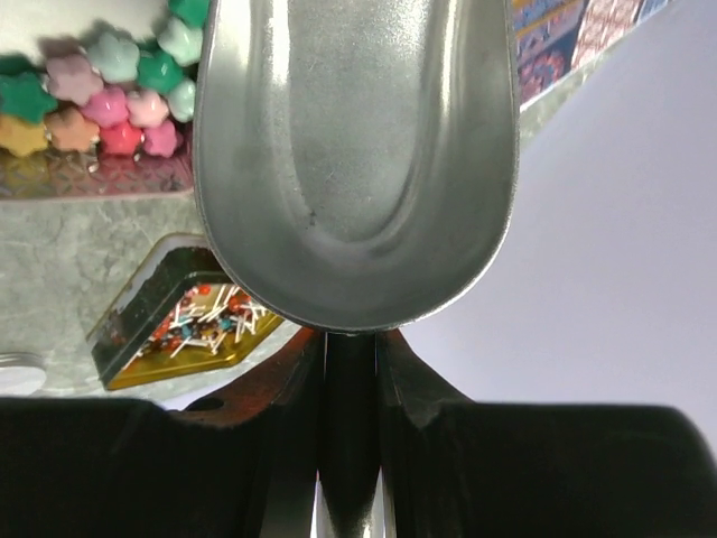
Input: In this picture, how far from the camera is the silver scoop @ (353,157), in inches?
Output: Somewhere near 5.0 in.
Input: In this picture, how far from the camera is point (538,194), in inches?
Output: Somewhere near 25.4 in.
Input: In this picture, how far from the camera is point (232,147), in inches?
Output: Somewhere near 4.6 in.
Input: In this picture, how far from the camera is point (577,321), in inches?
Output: Somewhere near 24.5 in.
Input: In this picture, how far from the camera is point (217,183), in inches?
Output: Somewhere near 4.4 in.
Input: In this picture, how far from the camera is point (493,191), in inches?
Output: Somewhere near 4.5 in.
